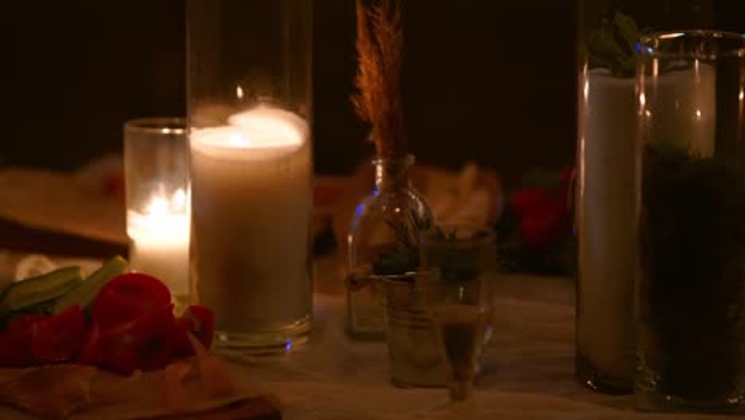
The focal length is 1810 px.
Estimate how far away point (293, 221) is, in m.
1.240
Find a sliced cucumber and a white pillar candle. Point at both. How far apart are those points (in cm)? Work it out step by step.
Sliced cucumber: at (89, 285), depth: about 121.6 cm
White pillar candle: at (608, 223), depth: about 111.1 cm
Offset across the image: about 33.8 cm
Depth offset = 121.6 - 111.1 = 10.5 cm
Distance = sqrt(offset across the image^2 + depth offset^2) = sqrt(33.8^2 + 10.5^2) = 35.4 cm
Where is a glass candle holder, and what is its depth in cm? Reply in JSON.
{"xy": [158, 201], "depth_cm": 134.5}
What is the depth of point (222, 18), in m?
1.231
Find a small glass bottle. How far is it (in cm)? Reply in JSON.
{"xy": [382, 244], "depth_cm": 125.2}
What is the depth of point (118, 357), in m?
1.121
